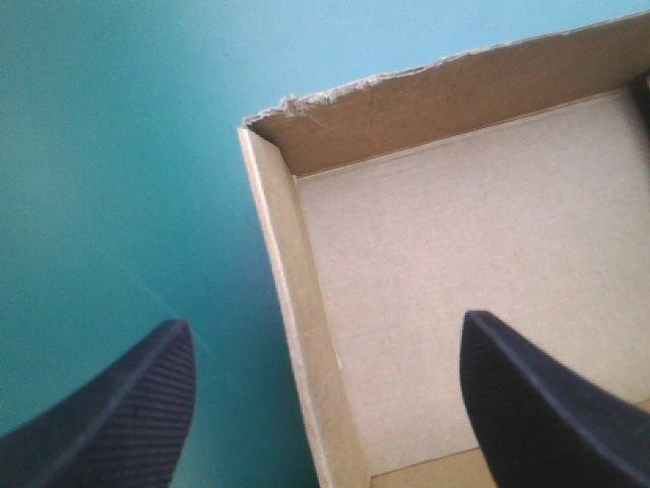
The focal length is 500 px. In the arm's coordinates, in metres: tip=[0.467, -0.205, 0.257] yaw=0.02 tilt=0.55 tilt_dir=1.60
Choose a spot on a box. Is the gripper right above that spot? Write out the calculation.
Box: at (477, 178)
Where the gripper would land: (327, 330)
Offset right in the image ≈ 0.091 m
Offset up in the image ≈ 0.085 m
Image right, in the arm's axes = (cos(yaw), sin(yaw)) = (cos(0.02), sin(0.02)) = (1.000, 0.020)
Image up, in the arm's axes = (-sin(yaw), cos(yaw)) = (-0.020, 1.000)
Move = offset right · image right + offset up · image up = 0.091 · (1.000, 0.020) + 0.085 · (-0.020, 1.000) = (0.089, 0.087) m
Target = tip + move = (0.467, -0.205) + (0.089, 0.087) = (0.556, -0.118) m
Distance to move = √(0.089² + 0.087²) = 0.124 m
Lined up (within 0.02 m)? 0.124 ≥ 0.02, so no
